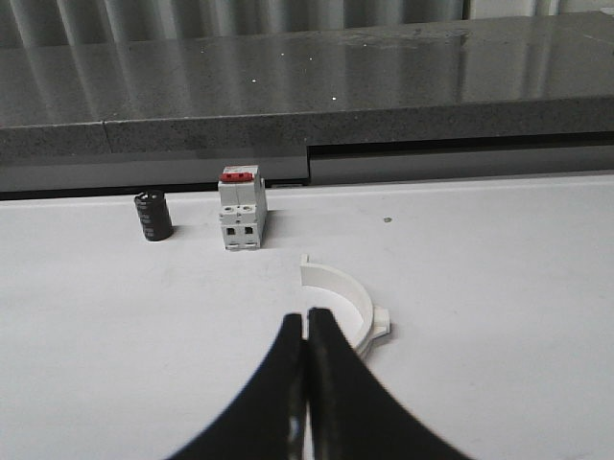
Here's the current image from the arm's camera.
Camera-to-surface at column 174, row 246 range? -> About 48.0 cm.
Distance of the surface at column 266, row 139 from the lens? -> About 54.1 cm.
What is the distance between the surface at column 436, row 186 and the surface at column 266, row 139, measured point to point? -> About 20.7 cm.
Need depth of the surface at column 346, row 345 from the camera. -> About 9.5 cm.
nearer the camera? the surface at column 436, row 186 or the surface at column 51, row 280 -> The surface at column 51, row 280.
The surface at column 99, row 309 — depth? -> About 40.4 cm.
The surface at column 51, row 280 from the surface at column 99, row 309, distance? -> About 7.7 cm.
